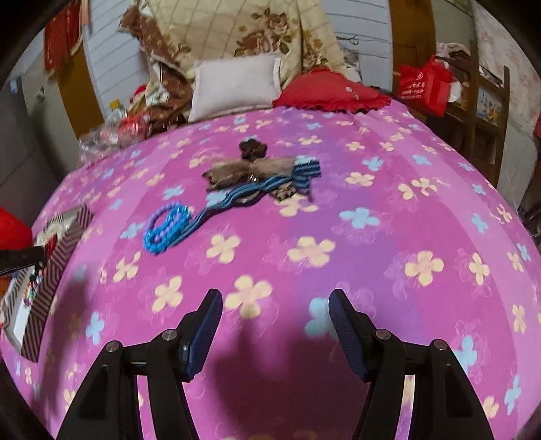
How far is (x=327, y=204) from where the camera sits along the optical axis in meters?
0.242

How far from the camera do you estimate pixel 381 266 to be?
0.178m

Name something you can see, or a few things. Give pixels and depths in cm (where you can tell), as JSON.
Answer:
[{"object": "blue striped band", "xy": [255, 187]}, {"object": "red cushion", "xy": [331, 94], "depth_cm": 51.8}, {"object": "white pillow", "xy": [233, 84], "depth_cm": 70.6}, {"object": "dark scrunchie", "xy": [253, 149], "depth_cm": 30.0}, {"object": "brown bow", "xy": [247, 169], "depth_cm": 27.3}, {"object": "red bag", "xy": [422, 84]}]

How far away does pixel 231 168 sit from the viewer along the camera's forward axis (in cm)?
26.7

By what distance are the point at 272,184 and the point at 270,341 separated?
0.191m

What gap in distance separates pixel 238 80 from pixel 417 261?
0.937m

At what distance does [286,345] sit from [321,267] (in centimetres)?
7.7

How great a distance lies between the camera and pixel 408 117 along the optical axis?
45.6 centimetres

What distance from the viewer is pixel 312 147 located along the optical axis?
355mm

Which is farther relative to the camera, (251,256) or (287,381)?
(251,256)

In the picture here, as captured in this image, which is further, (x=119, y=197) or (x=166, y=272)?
(x=119, y=197)

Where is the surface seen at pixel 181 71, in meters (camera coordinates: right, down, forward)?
(-0.432, -0.796, 0.669)

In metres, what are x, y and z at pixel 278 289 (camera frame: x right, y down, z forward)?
(0.005, 0.043, 0.178)

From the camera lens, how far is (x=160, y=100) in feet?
2.340

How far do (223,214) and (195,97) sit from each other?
84.2cm

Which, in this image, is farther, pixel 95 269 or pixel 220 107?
pixel 220 107

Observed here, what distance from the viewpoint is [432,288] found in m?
0.150

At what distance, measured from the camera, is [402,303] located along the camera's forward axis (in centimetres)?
15.0
